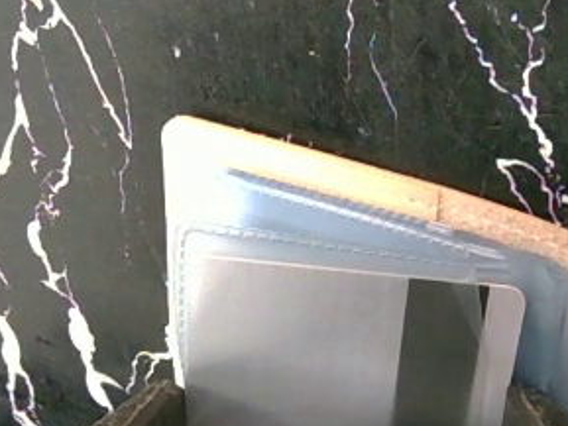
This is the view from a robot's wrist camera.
Seen from the camera, the spot at (480, 399) lies at a depth of fourteen centimetres.
Out of the spot at (6, 375) and the spot at (120, 309), the one further from the camera is the spot at (6, 375).
From the viewpoint of this photo, the spot at (148, 234) is nineteen centimetres away.
Comparing the spot at (132, 214) with the spot at (282, 417), the object at greater depth is the spot at (132, 214).
The distance from the camera to the spot at (232, 10) is sixteen centimetres.
Between the spot at (120, 309) and the spot at (282, 417), the distance is seven centimetres.
In the real scene, the spot at (6, 375) and the spot at (480, 399) are separated by sixteen centimetres, point to point.
